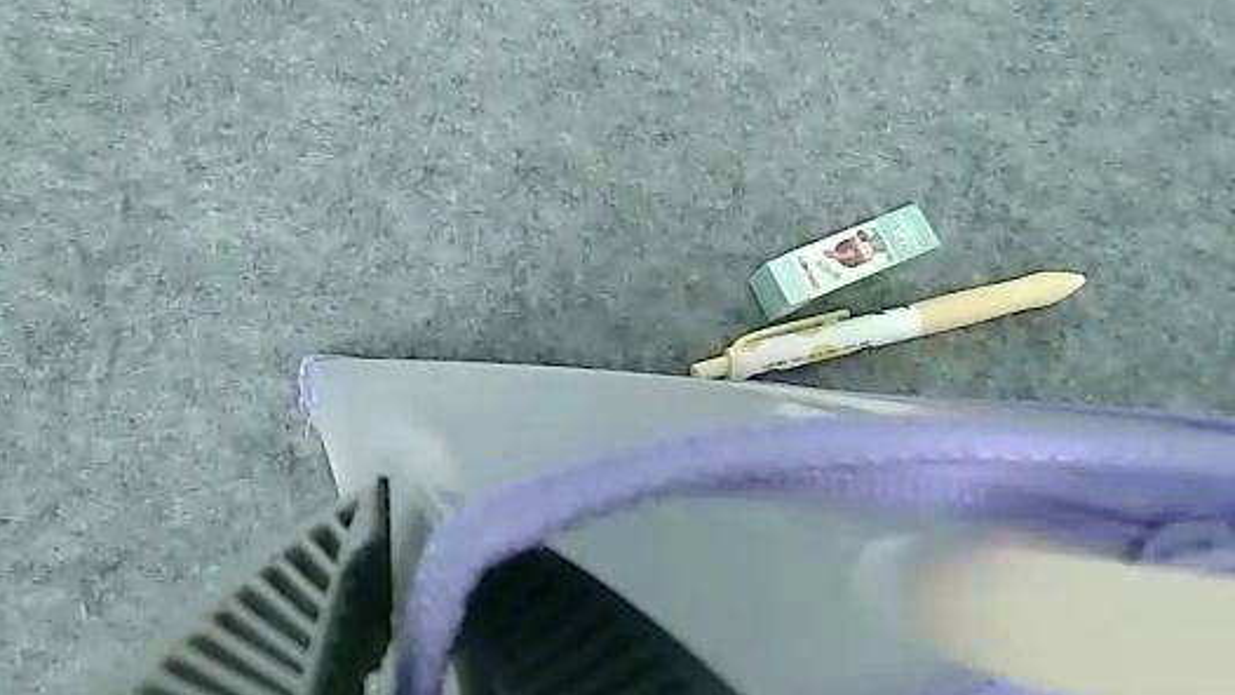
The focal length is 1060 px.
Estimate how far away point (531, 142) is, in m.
0.338
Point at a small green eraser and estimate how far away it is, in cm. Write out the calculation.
Location: (841, 261)
Opposite edges: (757, 296), (929, 220)
Apparent size = √((929 - 757)² + (296 - 220)²) = 188 px
True size ≈ 6.0 cm
Distance = focal length × true size / apparent size = 1060 × 6.0 / 188 = 33.8 cm
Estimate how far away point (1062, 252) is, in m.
0.359
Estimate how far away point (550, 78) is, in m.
0.347
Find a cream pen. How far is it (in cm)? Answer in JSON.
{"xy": [895, 322], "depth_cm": 32.9}
